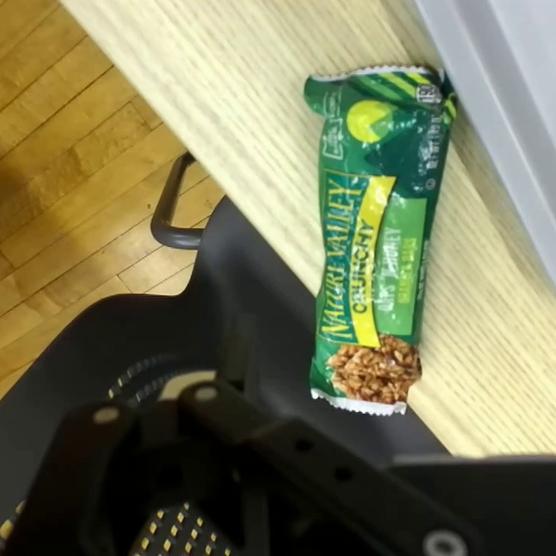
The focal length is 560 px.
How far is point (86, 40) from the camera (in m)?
0.920
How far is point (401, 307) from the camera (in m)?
0.202
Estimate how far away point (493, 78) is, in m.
0.173
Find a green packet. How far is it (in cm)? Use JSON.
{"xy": [386, 106], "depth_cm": 17.8}
